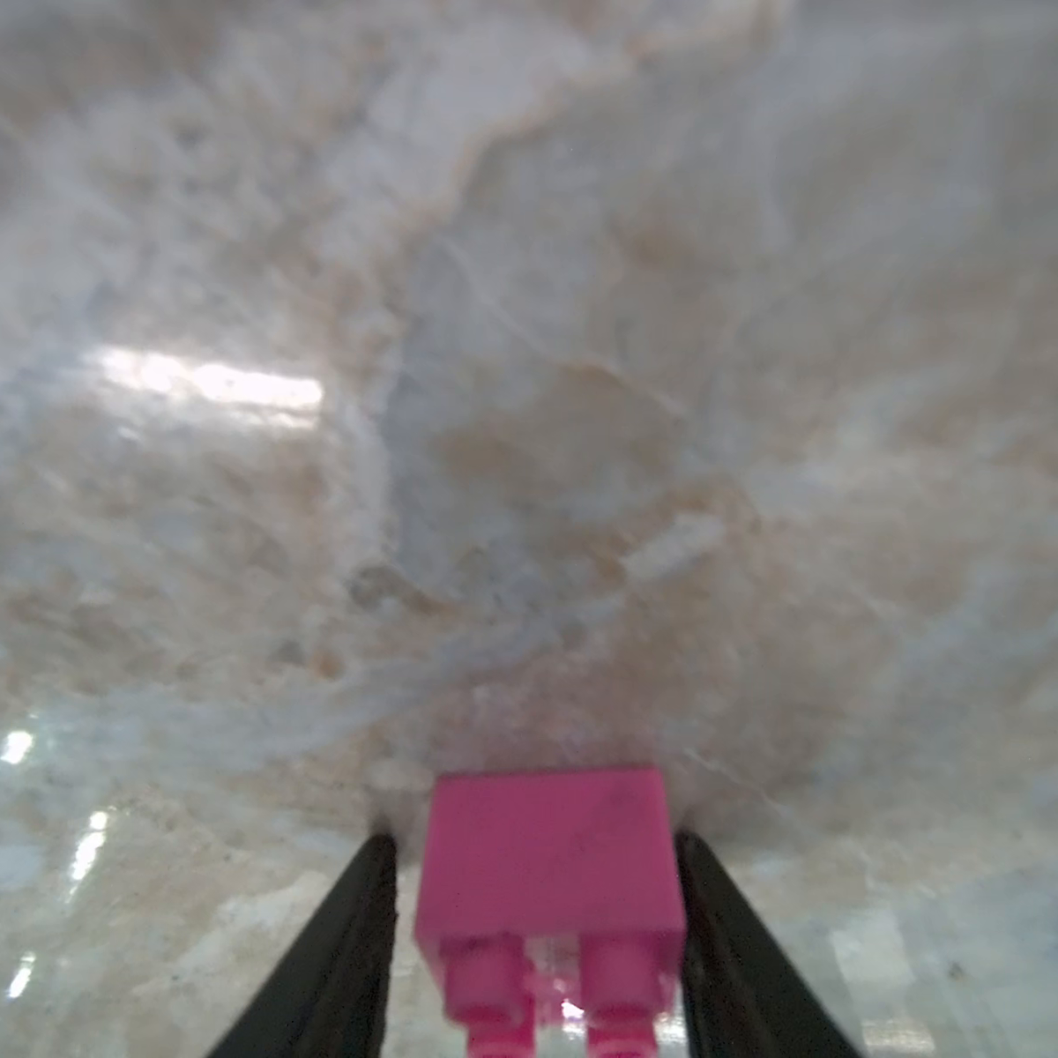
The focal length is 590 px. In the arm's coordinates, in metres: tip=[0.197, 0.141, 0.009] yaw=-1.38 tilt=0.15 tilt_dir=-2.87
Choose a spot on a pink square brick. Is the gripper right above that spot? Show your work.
Pink square brick: pixel (548, 853)
Where the gripper would land: (549, 868)
Gap right in the picture ≈ 0.000 m
Gap up in the picture ≈ 0.020 m
Picture right, in the arm's axes = (cos(yaw), sin(yaw)) = (cos(-1.38), sin(-1.38)) = (0.190, -0.982)
Picture up, in the arm's axes = (-sin(yaw), cos(yaw)) = (0.982, 0.190)
Move = gap right · picture right + gap up · picture up = 0.000 · (0.190, -0.982) + 0.020 · (0.982, 0.190) = (0.020, 0.004) m
Target = tip + move = (0.197, 0.141) + (0.020, 0.004) = (0.217, 0.145) m
Distance to move = √(0.020² + 0.004²) = 0.02040 m
Lined up (within 0.02 m)? 0.02040 ≥ 0.02, so no
